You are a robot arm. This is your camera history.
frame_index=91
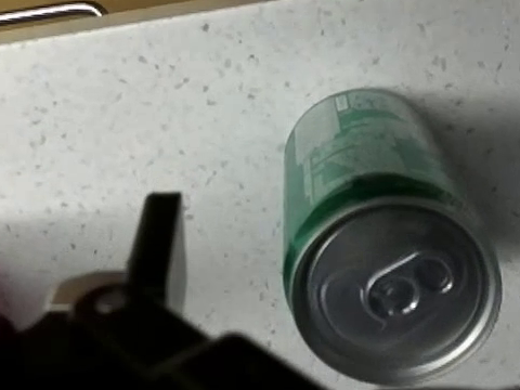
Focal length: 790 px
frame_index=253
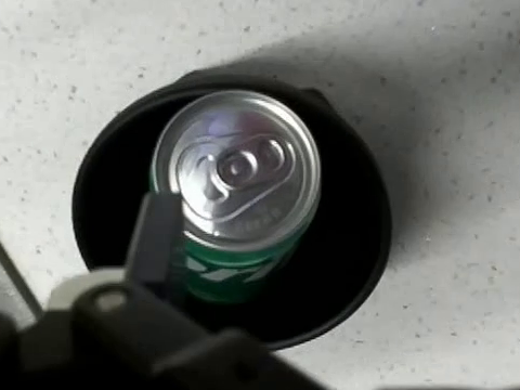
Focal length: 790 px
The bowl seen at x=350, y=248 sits 32 centimetres from the camera.
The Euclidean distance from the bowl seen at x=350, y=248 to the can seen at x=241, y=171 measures 7 centimetres.
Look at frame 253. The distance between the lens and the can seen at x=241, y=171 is 28 centimetres.
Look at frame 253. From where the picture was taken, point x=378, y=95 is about 34 centimetres away.
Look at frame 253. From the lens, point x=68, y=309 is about 12 centimetres away.
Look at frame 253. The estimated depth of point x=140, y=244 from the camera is 14 centimetres.
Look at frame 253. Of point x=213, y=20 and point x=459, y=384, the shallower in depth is point x=213, y=20.
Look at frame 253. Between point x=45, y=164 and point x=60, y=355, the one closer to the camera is point x=60, y=355.
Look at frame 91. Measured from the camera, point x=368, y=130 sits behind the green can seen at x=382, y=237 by 4 centimetres.
